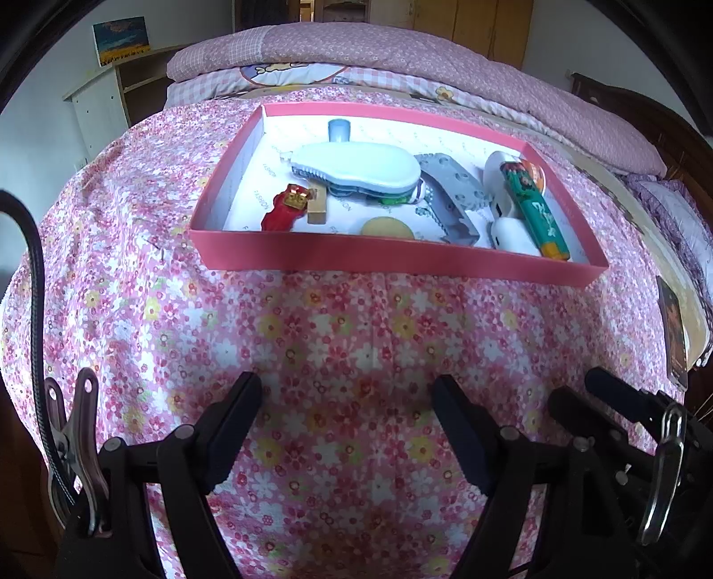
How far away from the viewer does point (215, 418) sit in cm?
7.8

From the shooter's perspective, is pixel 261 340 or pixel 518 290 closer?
pixel 261 340

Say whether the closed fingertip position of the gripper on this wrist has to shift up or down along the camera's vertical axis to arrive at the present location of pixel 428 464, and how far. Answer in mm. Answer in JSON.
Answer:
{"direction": "down", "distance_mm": 36}

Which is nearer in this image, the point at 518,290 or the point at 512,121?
the point at 518,290

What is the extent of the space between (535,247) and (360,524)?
0.603 feet

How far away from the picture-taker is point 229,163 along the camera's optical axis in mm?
155

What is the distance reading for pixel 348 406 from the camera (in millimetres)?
115

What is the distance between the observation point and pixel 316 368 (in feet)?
0.403

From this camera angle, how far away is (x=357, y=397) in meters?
0.117

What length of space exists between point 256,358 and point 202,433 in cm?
5.5

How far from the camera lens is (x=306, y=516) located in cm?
8.9

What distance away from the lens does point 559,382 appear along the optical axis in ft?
0.402

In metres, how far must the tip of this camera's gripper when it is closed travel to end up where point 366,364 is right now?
0.014

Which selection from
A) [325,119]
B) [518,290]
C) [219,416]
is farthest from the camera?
[325,119]

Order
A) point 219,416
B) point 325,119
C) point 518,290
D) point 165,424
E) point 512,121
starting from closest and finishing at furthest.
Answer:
point 219,416 → point 165,424 → point 518,290 → point 325,119 → point 512,121

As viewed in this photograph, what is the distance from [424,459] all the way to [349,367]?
56 mm

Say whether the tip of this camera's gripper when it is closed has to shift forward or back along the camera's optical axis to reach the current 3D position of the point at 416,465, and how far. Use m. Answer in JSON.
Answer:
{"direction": "back", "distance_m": 0.028}

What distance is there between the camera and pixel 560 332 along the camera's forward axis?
0.138 m

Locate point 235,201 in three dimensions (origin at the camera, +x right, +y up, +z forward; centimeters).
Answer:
(-7.4, 7.0, 16.7)

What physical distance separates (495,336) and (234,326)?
13.9 cm

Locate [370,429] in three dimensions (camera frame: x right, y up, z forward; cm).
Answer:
(1.1, -5.4, 11.0)

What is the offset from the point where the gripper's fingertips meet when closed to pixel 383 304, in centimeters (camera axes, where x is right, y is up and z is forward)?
(2.0, 3.5, 0.9)

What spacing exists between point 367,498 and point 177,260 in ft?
0.509

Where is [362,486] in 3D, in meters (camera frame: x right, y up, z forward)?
(0.007, -0.077, 0.098)

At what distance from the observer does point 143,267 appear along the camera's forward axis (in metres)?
0.131

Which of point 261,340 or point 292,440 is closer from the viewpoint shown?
point 292,440

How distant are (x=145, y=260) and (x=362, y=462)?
15.8 cm
